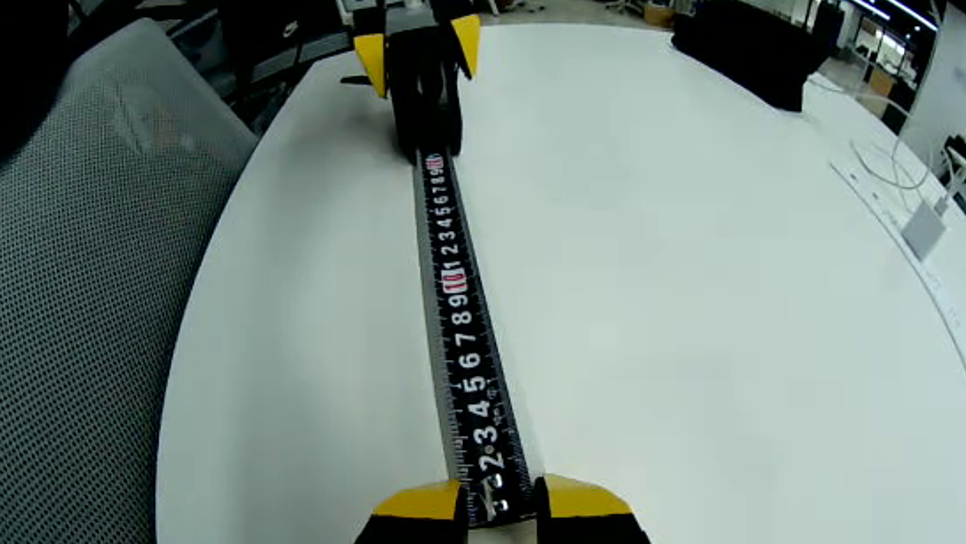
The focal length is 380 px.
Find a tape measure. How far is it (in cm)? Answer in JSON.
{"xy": [486, 461], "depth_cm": 12.2}
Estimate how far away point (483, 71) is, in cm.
34.3
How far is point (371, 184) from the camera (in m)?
0.23
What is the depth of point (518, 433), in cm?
12.9
